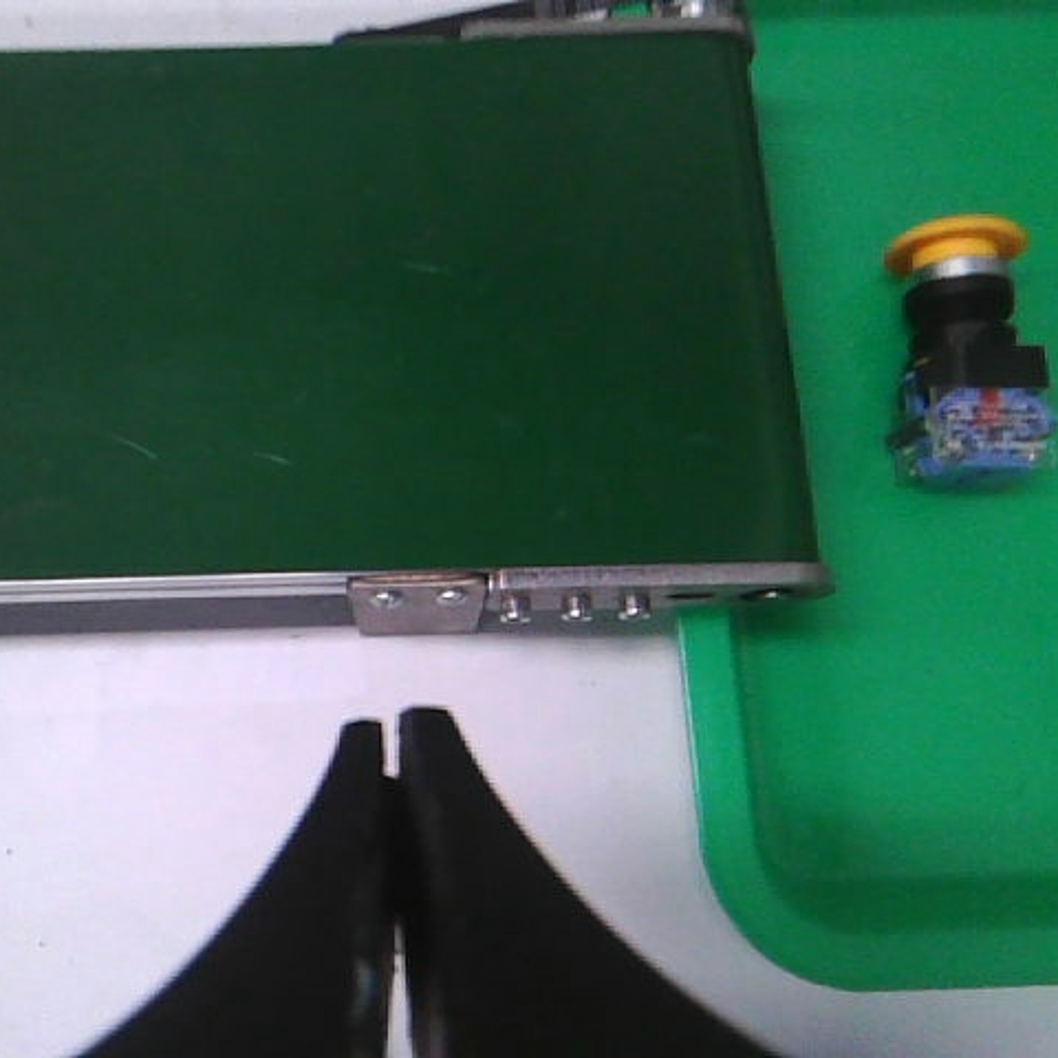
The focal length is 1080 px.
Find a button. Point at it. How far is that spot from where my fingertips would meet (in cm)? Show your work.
Where the fingertips would meet: at (415, 801), depth ≈ 11.7 cm
Button: at (966, 355), depth ≈ 30.7 cm
Ahead = object depth - fingertip depth = 30.7 - 11.7 = 19.0 cm
Right of the fingertips ≈ 15.9 cm
Down from the fingertips ≈ -7.3 cm
Distance = √(ahead² + right² + down²) = √(19.0² + 15.9² + (-7.3)²) = 25.8 cm
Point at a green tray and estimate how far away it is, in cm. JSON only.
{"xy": [891, 838], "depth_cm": 30.2}
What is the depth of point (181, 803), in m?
0.308
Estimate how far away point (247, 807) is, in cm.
30.8
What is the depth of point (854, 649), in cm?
31.6
